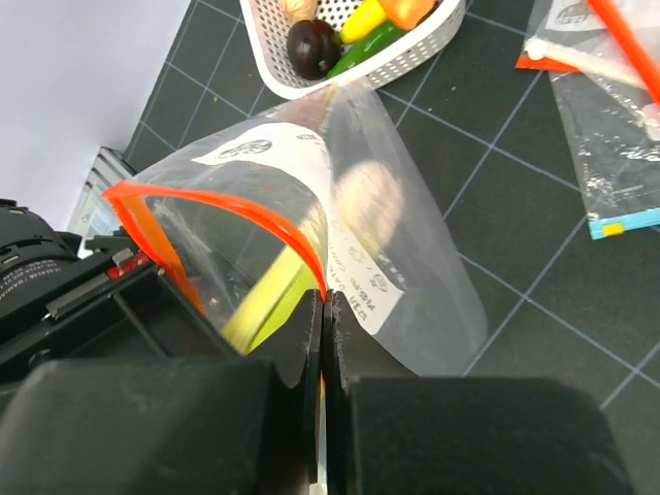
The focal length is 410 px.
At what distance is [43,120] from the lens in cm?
62.9

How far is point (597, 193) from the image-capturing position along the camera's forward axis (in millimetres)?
356

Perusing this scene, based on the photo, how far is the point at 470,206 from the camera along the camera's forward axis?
1.353 ft

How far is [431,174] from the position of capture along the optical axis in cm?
43.4

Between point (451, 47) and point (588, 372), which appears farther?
point (451, 47)

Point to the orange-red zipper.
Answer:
(206,201)

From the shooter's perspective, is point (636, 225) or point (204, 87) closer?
point (636, 225)

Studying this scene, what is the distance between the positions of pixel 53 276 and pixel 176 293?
0.059 metres

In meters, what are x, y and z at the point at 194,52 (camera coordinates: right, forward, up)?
(-0.213, 0.623, 0.303)

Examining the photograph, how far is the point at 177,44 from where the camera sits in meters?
0.642

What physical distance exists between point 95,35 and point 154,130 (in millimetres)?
156

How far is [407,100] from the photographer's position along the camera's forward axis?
1.478 feet

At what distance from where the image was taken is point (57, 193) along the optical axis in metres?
0.712

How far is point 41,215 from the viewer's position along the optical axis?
71.4cm

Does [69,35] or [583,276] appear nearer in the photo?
[583,276]

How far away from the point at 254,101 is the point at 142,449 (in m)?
0.580

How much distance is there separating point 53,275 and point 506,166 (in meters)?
0.381

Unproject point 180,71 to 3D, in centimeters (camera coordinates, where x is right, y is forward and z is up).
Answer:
(-23.9, 63.6, 27.8)
